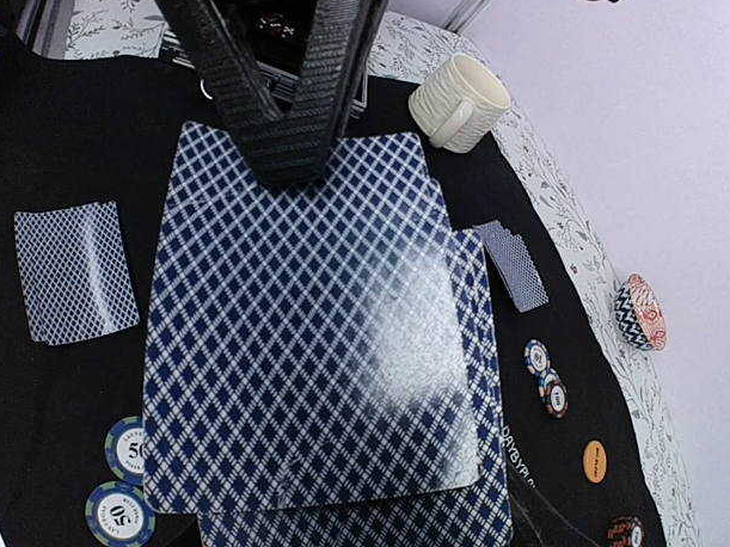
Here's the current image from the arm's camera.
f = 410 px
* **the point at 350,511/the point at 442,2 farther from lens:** the point at 442,2
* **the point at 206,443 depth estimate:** 6.1 cm
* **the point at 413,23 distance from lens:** 60.8 cm
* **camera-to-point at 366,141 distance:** 9.3 cm
